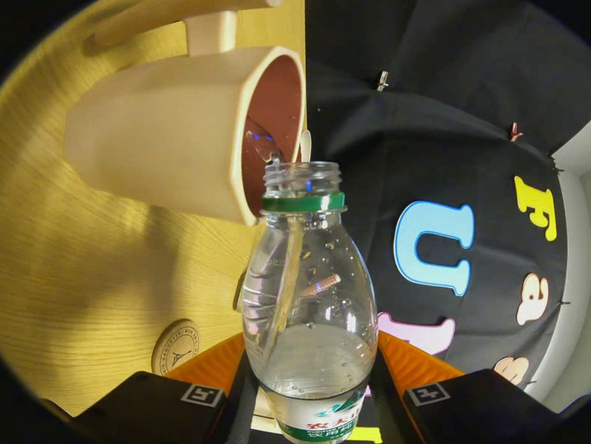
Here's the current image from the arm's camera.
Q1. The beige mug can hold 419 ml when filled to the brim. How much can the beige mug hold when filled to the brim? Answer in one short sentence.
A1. The beige mug can hold 419 ml.

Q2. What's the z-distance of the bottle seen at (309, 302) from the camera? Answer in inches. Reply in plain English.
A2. Close to 3.5 inches.

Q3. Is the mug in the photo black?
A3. No, it's beige.

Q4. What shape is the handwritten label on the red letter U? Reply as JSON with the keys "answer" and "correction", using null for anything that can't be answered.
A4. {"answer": null, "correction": "The letter U is blue, not red, and no handwritten label is visible on it."}

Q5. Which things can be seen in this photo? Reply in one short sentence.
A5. There is a clear plastic bottle held by a gripper, a beige mug, a round coaster, a wooden table and colourful letters on a black cloth.

